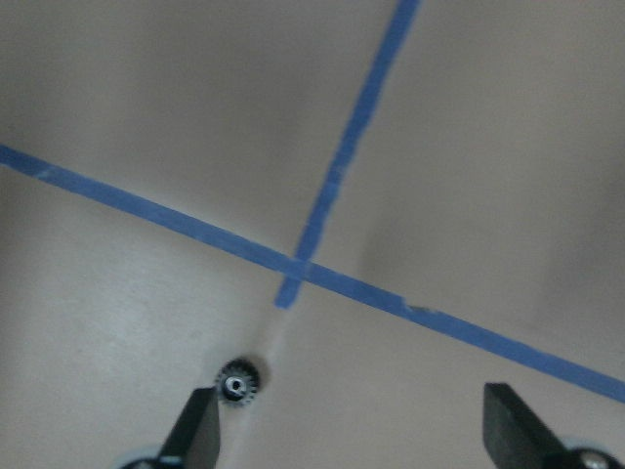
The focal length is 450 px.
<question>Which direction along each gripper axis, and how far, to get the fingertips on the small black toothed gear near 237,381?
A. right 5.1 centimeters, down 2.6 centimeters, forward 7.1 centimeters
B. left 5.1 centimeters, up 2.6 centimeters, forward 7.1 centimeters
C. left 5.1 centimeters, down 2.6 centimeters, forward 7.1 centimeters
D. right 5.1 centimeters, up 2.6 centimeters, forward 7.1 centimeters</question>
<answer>C.</answer>
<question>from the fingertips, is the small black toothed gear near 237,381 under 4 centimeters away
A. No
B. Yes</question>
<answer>A.</answer>
